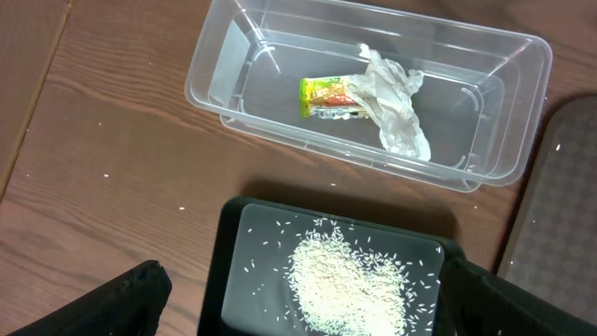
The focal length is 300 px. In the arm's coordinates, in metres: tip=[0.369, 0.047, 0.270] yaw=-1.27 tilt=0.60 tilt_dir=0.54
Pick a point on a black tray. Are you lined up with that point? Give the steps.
Black tray: at (233, 271)
Going straight down, the gripper lands at: (335, 224)
Offset right in the image ≈ -0.129 m
Offset up in the image ≈ -0.062 m
Image right, in the arm's axes = (cos(yaw), sin(yaw)) = (cos(-1.27), sin(-1.27)) = (0.296, -0.955)
Image up, in the arm's axes = (-sin(yaw), cos(yaw)) = (0.955, 0.296)
Move = offset right * image right + offset up * image up = -0.129 * (0.296, -0.955) + (-0.062) * (0.955, 0.296) = (-0.097, 0.105) m
Goal = tip + move = (0.369, 0.047) + (-0.097, 0.105) = (0.272, 0.152) m
Distance to move = sqrt((-0.097)^2 + 0.105^2) = 0.143 m
Lined up (within 0.02 m)? 0.143 >= 0.02, so no
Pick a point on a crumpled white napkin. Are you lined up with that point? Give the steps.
Crumpled white napkin: at (396, 103)
Going straight down, the gripper lands at: (335, 224)
Offset right in the image ≈ 0.067 m
Offset up in the image ≈ 0.130 m
Image right, in the arm's axes = (cos(yaw), sin(yaw)) = (cos(-1.27), sin(-1.27)) = (0.296, -0.955)
Image up, in the arm's axes = (-sin(yaw), cos(yaw)) = (0.955, 0.296)
Move = offset right * image right + offset up * image up = 0.067 * (0.296, -0.955) + 0.130 * (0.955, 0.296) = (0.144, -0.026) m
Goal = tip + move = (0.369, 0.047) + (0.144, -0.026) = (0.513, 0.021) m
Distance to move = sqrt(0.144^2 + (-0.026)^2) = 0.146 m
Lined up (within 0.02 m)? 0.146 >= 0.02, so no
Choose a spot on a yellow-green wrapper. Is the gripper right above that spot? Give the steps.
Yellow-green wrapper: at (326, 96)
Going straight down, the gripper lands at: (335, 224)
Offset right in the image ≈ -0.009 m
Offset up in the image ≈ 0.148 m
Image right, in the arm's axes = (cos(yaw), sin(yaw)) = (cos(-1.27), sin(-1.27)) = (0.296, -0.955)
Image up, in the arm's axes = (-sin(yaw), cos(yaw)) = (0.955, 0.296)
Move = offset right * image right + offset up * image up = -0.009 * (0.296, -0.955) + 0.148 * (0.955, 0.296) = (0.139, 0.052) m
Goal = tip + move = (0.369, 0.047) + (0.139, 0.052) = (0.508, 0.099) m
Distance to move = sqrt(0.139^2 + 0.052^2) = 0.148 m
Lined up (within 0.02 m)? 0.148 >= 0.02, so no
